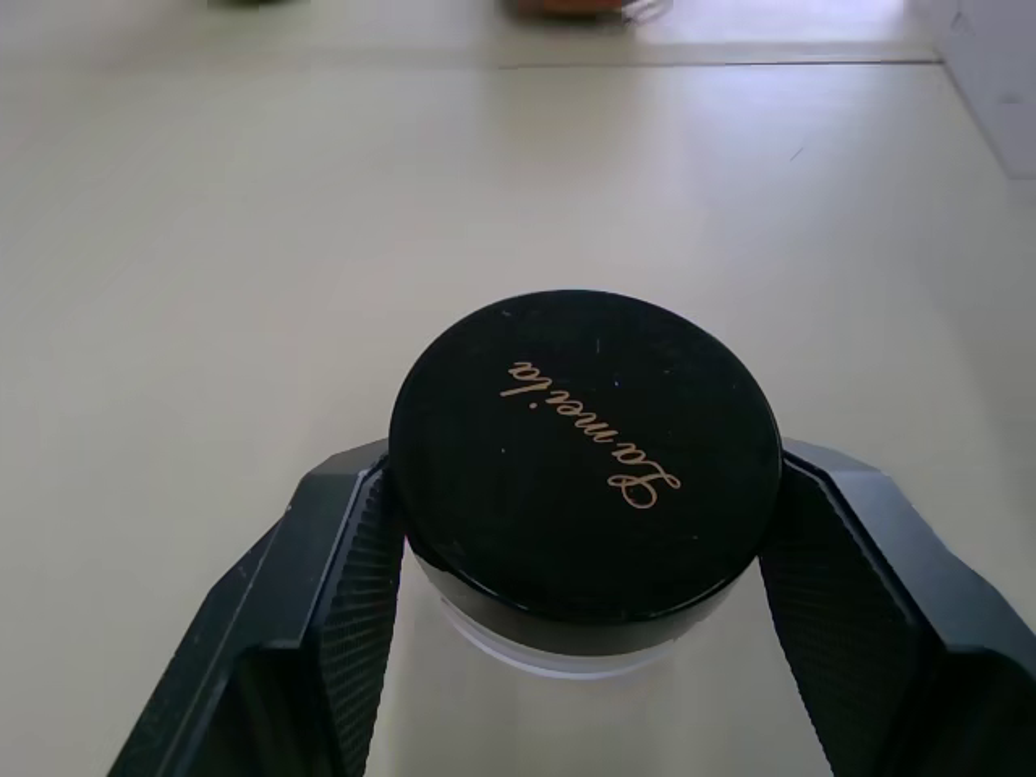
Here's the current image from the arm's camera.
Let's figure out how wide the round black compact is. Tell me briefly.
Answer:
0.047 m
